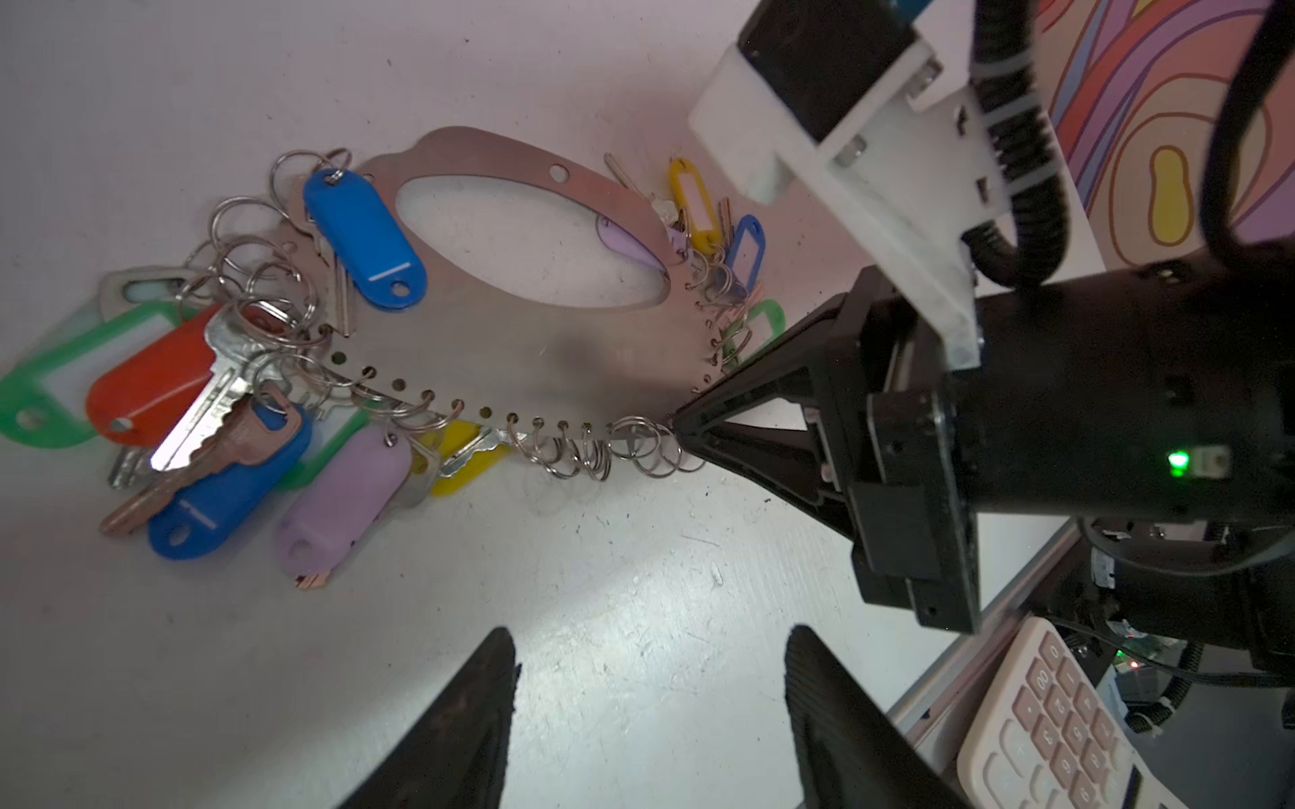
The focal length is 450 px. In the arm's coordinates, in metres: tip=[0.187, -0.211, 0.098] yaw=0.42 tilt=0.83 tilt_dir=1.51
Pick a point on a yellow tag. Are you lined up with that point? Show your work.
Yellow tag: pixel (685, 181)
Where the gripper would land if it went straight down: (541, 599)
Error right in the picture ~ 0.062 m
Error up in the picture ~ 0.185 m
Picture right, in the arm's axes = (cos(yaw), sin(yaw)) = (cos(0.42), sin(0.42)) = (0.913, 0.408)
Picture up, in the arm's axes = (-sin(yaw), cos(yaw)) = (-0.408, 0.913)
Move = error right * picture right + error up * picture up = 0.062 * (0.913, 0.408) + 0.185 * (-0.408, 0.913) = (-0.019, 0.194) m
Goal = tip + move = (0.187, -0.211) + (-0.019, 0.194) = (0.168, -0.017) m
Length of the move = sqrt((-0.019)**2 + 0.194**2) = 0.195 m
Lined up (within 0.02 m)? 0.195 >= 0.02, so no
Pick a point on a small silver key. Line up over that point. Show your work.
Small silver key: pixel (226, 338)
Where the gripper would land if it went straight down: (541, 599)
Error right in the picture ~ -0.101 m
Error up in the picture ~ 0.077 m
Picture right, in the arm's axes = (cos(yaw), sin(yaw)) = (cos(0.42), sin(0.42)) = (0.913, 0.408)
Picture up, in the arm's axes = (-sin(yaw), cos(yaw)) = (-0.408, 0.913)
Move = error right * picture right + error up * picture up = -0.101 * (0.913, 0.408) + 0.077 * (-0.408, 0.913) = (-0.124, 0.029) m
Goal = tip + move = (0.187, -0.211) + (-0.124, 0.029) = (0.063, -0.182) m
Length of the move = sqrt((-0.124)**2 + 0.029**2) = 0.127 m
Lined up to begin with (within 0.02 m)? 0.127 >= 0.02, so no
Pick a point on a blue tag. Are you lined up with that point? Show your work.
Blue tag: pixel (357, 223)
Where the gripper would land if it went straight down: (541, 599)
Error right in the picture ~ -0.073 m
Error up in the picture ~ 0.120 m
Picture right, in the arm's axes = (cos(yaw), sin(yaw)) = (cos(0.42), sin(0.42)) = (0.913, 0.408)
Picture up, in the arm's axes = (-sin(yaw), cos(yaw)) = (-0.408, 0.913)
Move = error right * picture right + error up * picture up = -0.073 * (0.913, 0.408) + 0.120 * (-0.408, 0.913) = (-0.116, 0.080) m
Goal = tip + move = (0.187, -0.211) + (-0.116, 0.080) = (0.071, -0.131) m
Length of the move = sqrt((-0.116)**2 + 0.080**2) = 0.141 m
Lined up (within 0.02 m)? 0.141 >= 0.02, so no
